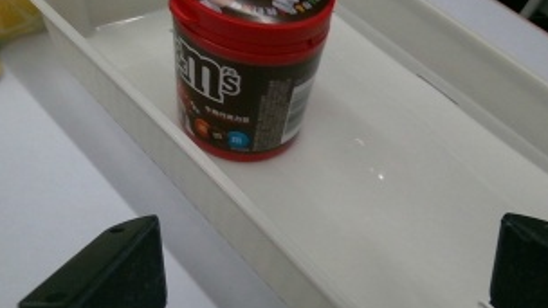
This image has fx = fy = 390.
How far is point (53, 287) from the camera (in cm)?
6.2
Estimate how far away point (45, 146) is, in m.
0.180
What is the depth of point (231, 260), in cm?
17.0
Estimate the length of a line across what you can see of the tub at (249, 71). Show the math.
Actual size ~ 5.9 cm
Opposite edges: (177, 75), (314, 75)
Size in pixels = 314 - 177 = 137 px
